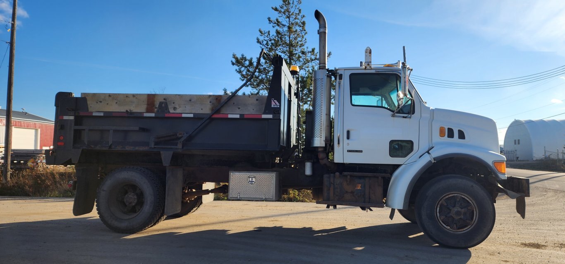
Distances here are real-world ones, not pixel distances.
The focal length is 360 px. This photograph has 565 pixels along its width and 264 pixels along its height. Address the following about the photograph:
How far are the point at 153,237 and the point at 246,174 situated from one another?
186 cm

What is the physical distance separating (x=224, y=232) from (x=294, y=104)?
2777 millimetres

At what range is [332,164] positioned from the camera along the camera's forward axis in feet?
19.7

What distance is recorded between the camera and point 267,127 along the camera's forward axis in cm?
573

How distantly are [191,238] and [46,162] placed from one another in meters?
3.02

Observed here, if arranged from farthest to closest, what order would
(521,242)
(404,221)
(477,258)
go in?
1. (404,221)
2. (521,242)
3. (477,258)

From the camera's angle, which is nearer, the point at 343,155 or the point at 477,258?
the point at 477,258

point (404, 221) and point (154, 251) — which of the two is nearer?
point (154, 251)

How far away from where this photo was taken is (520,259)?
476 centimetres

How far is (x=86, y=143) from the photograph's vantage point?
615 cm

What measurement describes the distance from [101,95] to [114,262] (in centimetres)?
303

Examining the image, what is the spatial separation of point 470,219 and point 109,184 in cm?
578

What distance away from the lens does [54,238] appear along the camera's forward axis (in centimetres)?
577

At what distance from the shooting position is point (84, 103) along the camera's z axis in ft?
20.3

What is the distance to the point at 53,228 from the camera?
6.62 meters

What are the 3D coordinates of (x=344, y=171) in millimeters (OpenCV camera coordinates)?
(1014, 655, 5859)

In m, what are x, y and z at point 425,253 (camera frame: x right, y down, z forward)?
(2.04, 1.73, 5.09)

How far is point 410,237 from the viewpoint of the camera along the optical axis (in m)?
6.14

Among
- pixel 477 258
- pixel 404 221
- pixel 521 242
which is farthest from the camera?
pixel 404 221

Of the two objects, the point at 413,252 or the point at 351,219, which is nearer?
the point at 413,252

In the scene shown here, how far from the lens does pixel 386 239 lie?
5965 millimetres

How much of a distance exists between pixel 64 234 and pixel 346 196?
478cm

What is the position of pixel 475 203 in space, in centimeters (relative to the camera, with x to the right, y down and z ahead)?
(280, 103, 518)
